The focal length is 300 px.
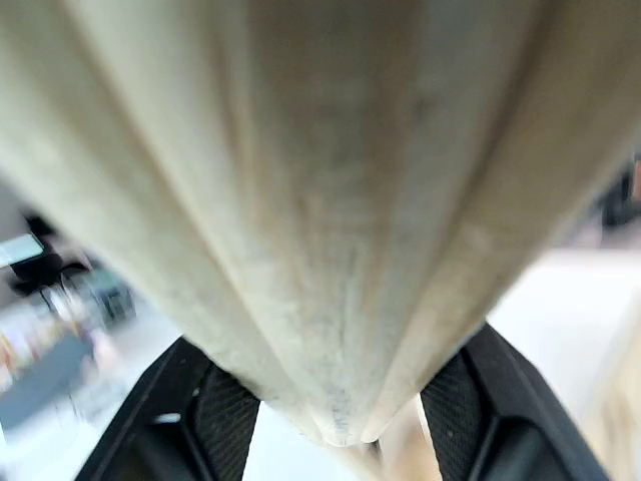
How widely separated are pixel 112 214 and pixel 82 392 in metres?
0.843

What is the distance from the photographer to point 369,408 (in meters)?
0.082

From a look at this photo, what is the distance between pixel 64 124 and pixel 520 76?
6.4cm

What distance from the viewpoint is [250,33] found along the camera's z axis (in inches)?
1.51

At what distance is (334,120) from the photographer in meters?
0.040

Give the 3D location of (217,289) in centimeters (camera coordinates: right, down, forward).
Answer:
(-1.9, 0.5, 5.2)

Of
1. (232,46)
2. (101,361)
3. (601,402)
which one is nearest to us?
(232,46)

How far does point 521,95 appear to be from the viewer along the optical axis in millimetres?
40

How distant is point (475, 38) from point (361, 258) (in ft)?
0.103

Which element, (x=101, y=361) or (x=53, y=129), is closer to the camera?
(x=53, y=129)

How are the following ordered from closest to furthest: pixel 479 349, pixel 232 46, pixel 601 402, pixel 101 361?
pixel 232 46 < pixel 479 349 < pixel 601 402 < pixel 101 361

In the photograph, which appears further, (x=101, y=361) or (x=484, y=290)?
(x=101, y=361)

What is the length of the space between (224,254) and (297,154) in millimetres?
20

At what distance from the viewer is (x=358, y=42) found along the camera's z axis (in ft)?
0.122

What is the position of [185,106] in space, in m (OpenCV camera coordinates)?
(-0.020, -0.022, 0.043)

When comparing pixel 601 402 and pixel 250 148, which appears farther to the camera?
pixel 601 402

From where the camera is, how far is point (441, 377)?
6.9 centimetres

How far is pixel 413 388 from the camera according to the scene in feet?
0.242

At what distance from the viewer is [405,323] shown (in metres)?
0.055

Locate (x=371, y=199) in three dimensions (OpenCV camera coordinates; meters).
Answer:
(0.006, -0.009, 0.043)

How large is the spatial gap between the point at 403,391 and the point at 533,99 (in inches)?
2.47

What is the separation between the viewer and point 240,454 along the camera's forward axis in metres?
0.079

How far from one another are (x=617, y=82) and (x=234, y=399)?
0.087 meters
